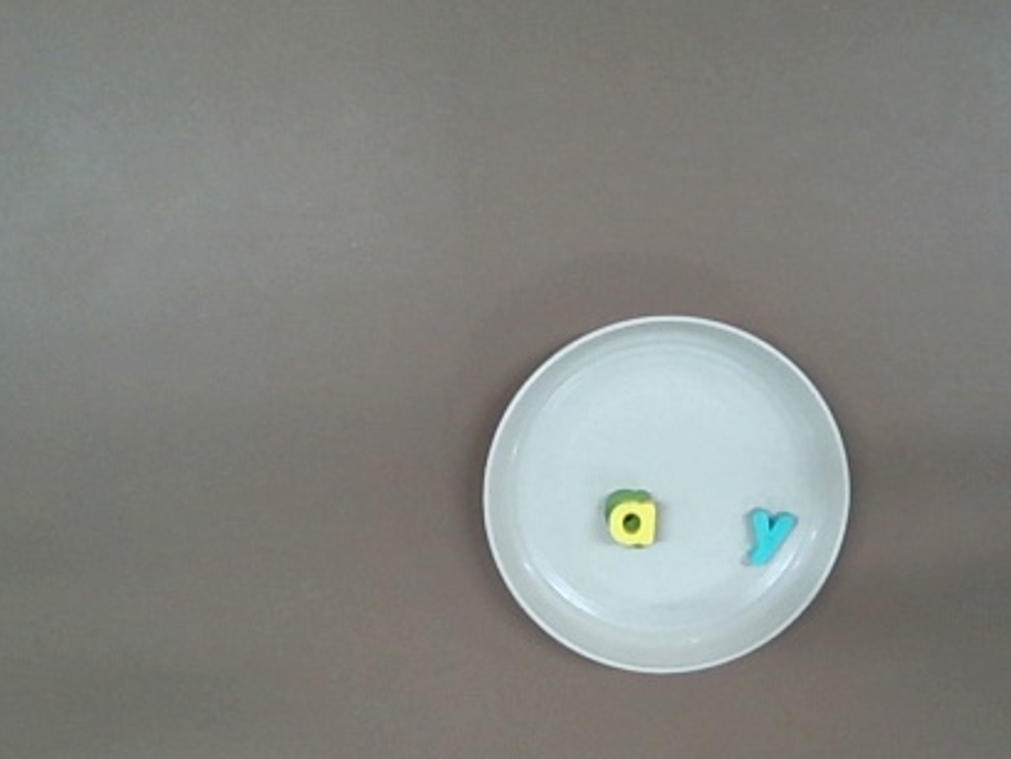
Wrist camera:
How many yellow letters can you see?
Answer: There is one yellow letter.
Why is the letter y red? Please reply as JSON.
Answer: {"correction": "The letter y is not red; it is blue."}
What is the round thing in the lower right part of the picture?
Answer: A white plate
Can I get the width of the beige plate at <646, 619>?
Answer: 199 millimetres.
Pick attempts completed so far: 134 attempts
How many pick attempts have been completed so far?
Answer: So far, 134 pick attempts have been completed.
